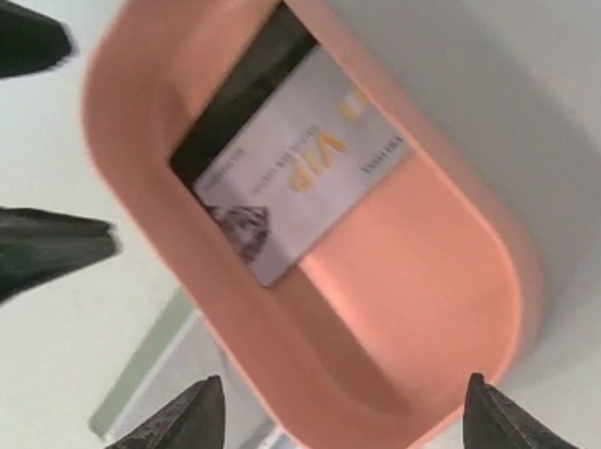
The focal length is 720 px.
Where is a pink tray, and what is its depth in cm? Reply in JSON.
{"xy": [398, 313], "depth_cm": 26.5}
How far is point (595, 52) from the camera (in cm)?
22.8
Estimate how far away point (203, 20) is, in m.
0.286
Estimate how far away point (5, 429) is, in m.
0.383
